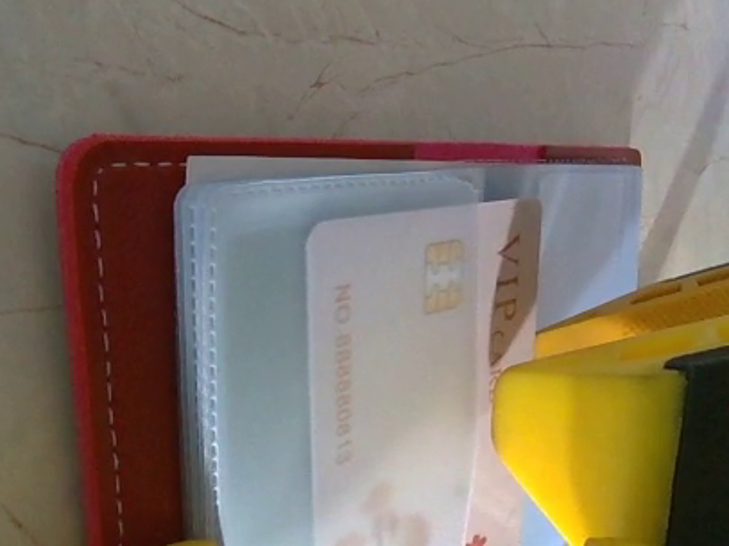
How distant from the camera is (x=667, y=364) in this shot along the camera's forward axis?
0.09 meters

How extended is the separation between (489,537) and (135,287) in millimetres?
90

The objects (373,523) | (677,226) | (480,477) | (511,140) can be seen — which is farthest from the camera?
(677,226)

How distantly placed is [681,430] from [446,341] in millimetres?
41

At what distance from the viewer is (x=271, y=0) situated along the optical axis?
0.10m

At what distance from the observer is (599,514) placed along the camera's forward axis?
93 millimetres

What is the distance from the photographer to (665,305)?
126 mm

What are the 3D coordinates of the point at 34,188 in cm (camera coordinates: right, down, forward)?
(-3.7, -0.9, 8.1)

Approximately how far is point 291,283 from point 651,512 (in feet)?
0.18

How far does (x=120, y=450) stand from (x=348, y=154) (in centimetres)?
5.7

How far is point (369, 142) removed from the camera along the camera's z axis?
120 millimetres

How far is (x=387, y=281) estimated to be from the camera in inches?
4.05

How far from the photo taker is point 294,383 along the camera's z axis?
0.09m

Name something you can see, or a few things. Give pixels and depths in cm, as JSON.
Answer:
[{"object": "white credit card", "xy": [387, 418], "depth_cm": 10.7}]

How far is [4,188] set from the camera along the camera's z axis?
7.8 cm

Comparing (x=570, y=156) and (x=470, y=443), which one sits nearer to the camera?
(x=470, y=443)

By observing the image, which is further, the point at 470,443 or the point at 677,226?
the point at 677,226

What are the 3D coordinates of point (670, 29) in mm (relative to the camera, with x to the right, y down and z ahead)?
(97, -77, 222)
